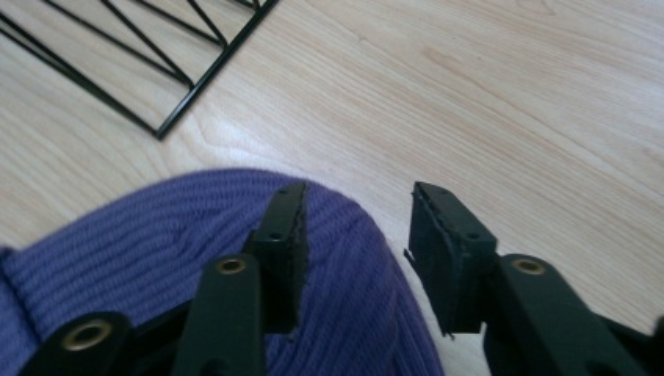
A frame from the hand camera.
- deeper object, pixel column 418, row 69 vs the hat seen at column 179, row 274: pixel column 418, row 69
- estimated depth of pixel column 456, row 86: 0.178 m
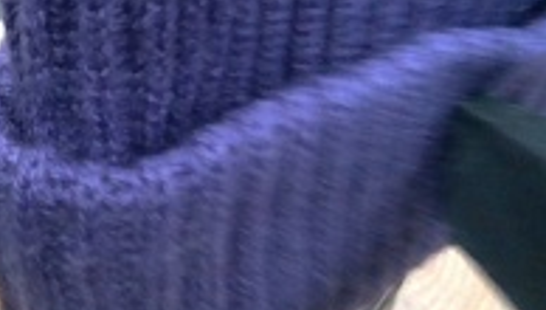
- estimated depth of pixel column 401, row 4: 0.093 m
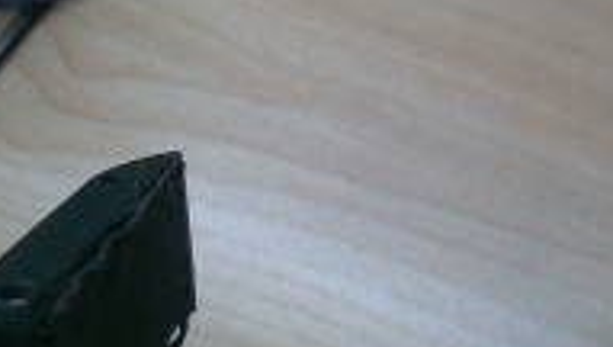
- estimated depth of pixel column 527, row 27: 0.175 m
